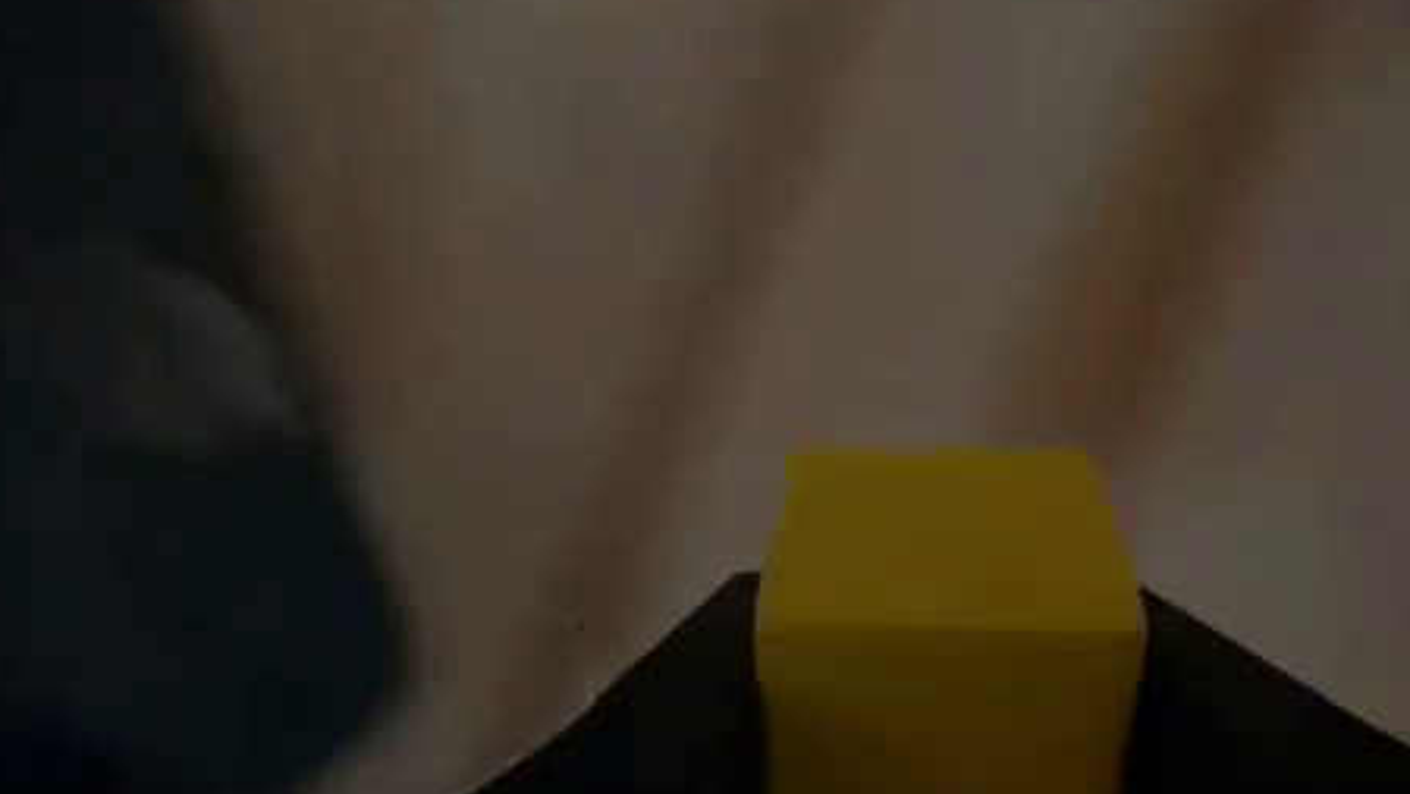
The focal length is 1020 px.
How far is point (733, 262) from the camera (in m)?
0.191
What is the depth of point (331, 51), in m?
0.203
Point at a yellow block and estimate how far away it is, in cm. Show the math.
Pixel: (949, 604)
Opposite edges: (761, 676), (1138, 676)
Size in the image = 1138 - 761 = 377 px
Physical size ~ 2.9 cm
Depth = focal length * physical size / size in the image = 1020 * 2.9 / 377 = 7.8 cm
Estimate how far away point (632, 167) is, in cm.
19.2
